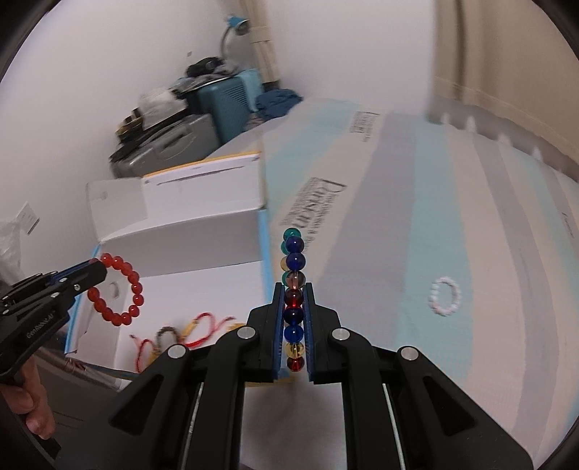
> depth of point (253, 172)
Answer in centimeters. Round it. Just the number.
54
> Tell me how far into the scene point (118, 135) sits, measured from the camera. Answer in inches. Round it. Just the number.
25
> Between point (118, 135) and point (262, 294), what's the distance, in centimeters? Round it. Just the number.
91
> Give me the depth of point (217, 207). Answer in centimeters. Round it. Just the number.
55
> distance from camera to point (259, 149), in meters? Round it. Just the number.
0.77
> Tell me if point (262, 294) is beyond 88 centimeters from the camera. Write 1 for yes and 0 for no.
0
